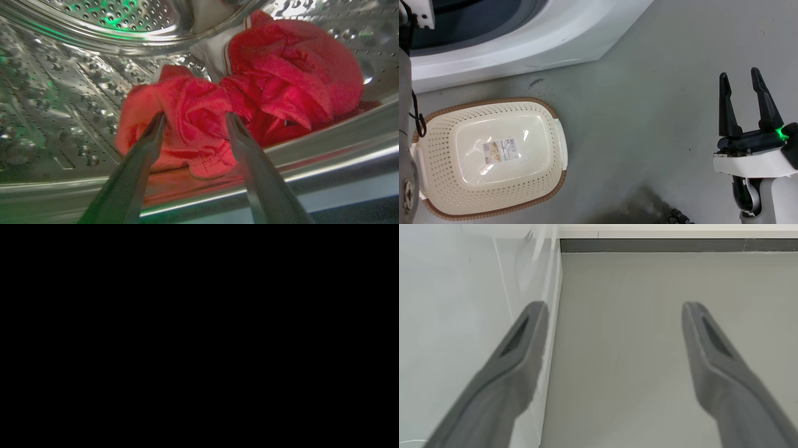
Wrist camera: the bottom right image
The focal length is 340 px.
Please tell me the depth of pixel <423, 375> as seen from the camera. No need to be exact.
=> Roughly 33 centimetres
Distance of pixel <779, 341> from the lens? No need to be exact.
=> Roughly 70 centimetres
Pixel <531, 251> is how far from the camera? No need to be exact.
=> Roughly 45 centimetres
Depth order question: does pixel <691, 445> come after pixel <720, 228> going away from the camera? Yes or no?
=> No
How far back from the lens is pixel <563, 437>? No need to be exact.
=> Roughly 57 centimetres
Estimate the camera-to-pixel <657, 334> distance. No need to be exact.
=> Roughly 72 centimetres
